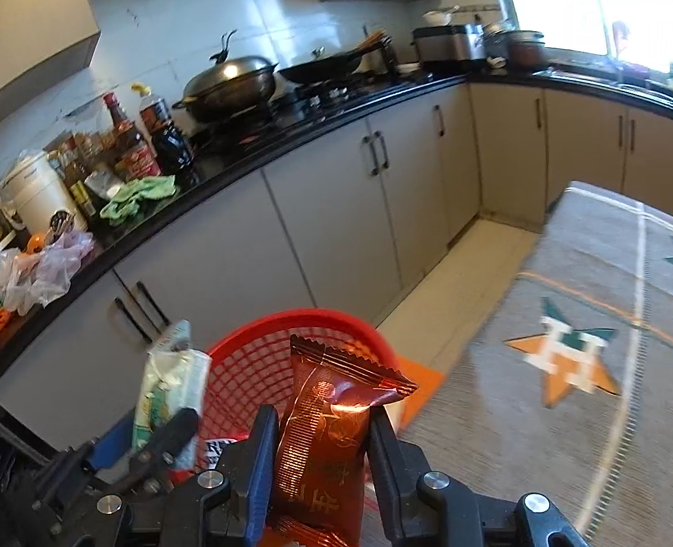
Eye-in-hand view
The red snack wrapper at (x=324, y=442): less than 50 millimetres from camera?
no

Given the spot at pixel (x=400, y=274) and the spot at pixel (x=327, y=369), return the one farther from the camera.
spot at pixel (x=400, y=274)

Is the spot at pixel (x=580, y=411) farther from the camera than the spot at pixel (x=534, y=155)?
no

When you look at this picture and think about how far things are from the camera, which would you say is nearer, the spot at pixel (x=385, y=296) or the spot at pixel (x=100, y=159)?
spot at pixel (x=100, y=159)

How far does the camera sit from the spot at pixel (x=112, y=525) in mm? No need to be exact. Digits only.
45

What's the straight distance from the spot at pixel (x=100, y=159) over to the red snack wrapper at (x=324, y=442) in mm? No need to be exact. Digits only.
970

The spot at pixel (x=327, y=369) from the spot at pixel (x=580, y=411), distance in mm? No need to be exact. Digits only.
193

